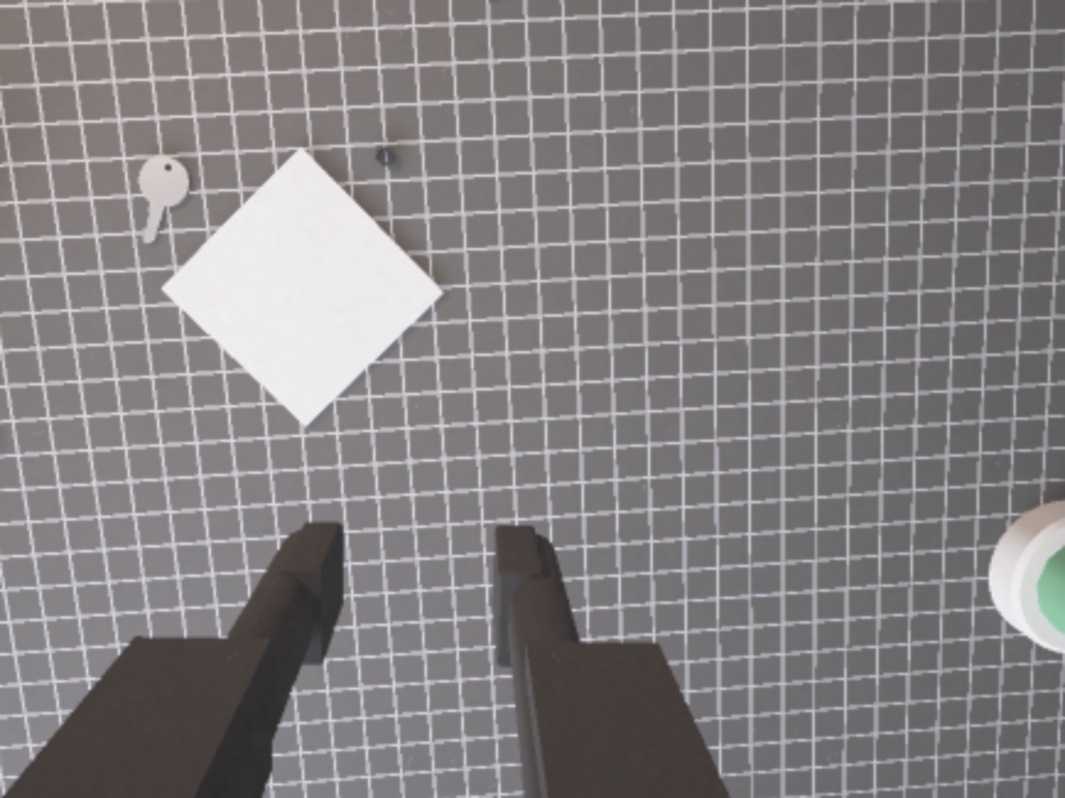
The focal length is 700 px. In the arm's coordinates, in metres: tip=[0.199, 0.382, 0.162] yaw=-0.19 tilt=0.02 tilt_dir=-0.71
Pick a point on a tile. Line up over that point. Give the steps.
Tile: pixel (303, 288)
Where the gripper would land: (439, 368)
Gap right in the image ≈ -0.076 m
Gap up in the image ≈ 0.045 m
Image right, in the arm's axes = (cos(yaw), sin(yaw)) = (cos(-0.19), sin(-0.19)) = (0.982, -0.189)
Image up, in the arm's axes = (-sin(yaw), cos(yaw)) = (0.189, 0.982)
Move = gap right · image right + gap up · image up = -0.076 · (0.982, -0.189) + 0.045 · (0.189, 0.982) = (-0.066, 0.059) m
Target = tip + move = (0.199, 0.382) + (-0.066, 0.059) = (0.133, 0.441) m
Length of the move = √((-0.066)² + 0.059²) = 0.089 m
Lined up before the move (within 0.02 m)? 0.089 ≥ 0.02, so no
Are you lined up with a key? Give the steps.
Key: pixel (163, 190)
Where the gripper would land: (439, 368)
Gap right in the image ≈ -0.150 m
Gap up in the image ≈ 0.097 m
Image right, in the arm's axes = (cos(yaw), sin(yaw)) = (cos(-0.19), sin(-0.19)) = (0.982, -0.189)
Image up, in the arm's axes = (-sin(yaw), cos(yaw)) = (0.189, 0.982)
Move = gap right · image right + gap up · image up = -0.150 · (0.982, -0.189) + 0.097 · (0.189, 0.982) = (-0.129, 0.124) m
Target = tip + move = (0.199, 0.382) + (-0.129, 0.124) = (0.070, 0.506) m
Length of the move = √((-0.129)² + 0.124²) = 0.179 m
Lined up (within 0.02 m)? 0.179 ≥ 0.02, so no
